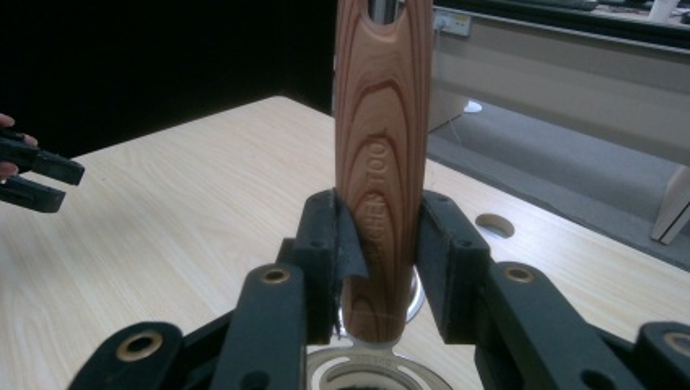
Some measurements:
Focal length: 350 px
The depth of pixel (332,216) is 90 mm.
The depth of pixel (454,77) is 1553 mm.
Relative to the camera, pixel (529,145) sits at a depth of 1844 mm.
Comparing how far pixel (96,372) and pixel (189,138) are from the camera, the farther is pixel (189,138).
